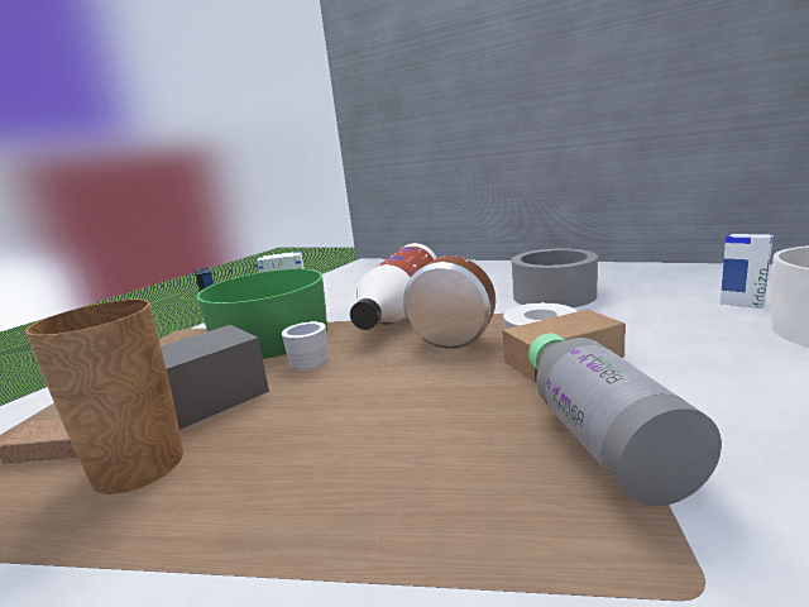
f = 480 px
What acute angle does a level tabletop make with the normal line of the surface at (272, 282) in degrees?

Around 3 degrees.

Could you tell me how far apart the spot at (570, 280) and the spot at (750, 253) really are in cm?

Around 17 cm.

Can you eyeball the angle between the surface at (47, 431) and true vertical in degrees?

Around 90 degrees.

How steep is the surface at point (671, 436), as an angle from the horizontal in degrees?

Around 90 degrees.

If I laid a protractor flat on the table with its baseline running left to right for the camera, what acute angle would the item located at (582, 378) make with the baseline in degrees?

Around 81 degrees.

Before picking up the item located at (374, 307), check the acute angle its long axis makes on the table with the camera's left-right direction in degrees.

Around 74 degrees.

